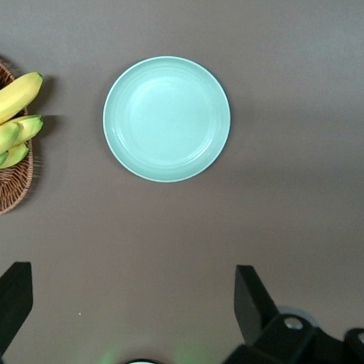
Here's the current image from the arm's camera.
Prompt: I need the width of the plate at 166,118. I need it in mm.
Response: approximately 202 millimetres

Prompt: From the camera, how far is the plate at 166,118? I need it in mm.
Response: approximately 562 millimetres

